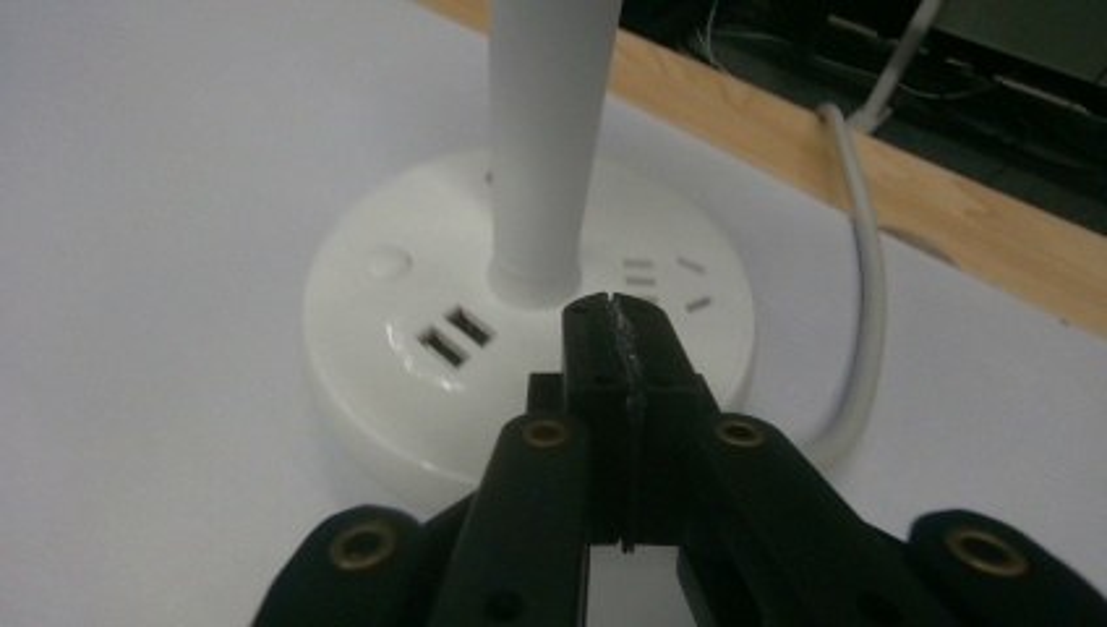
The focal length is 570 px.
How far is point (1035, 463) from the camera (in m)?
0.16
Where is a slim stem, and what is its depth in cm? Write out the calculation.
Location: (546, 144)
Opposite edges: (492, 154), (593, 154)
Size in pixels = 593 - 492 = 101 px
Physical size ≈ 2.0 cm
Depth = focal length · physical size / size in pixels = 570 · 2.0 / 101 = 11.3 cm
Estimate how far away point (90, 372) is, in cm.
15.4
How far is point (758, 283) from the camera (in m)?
0.20
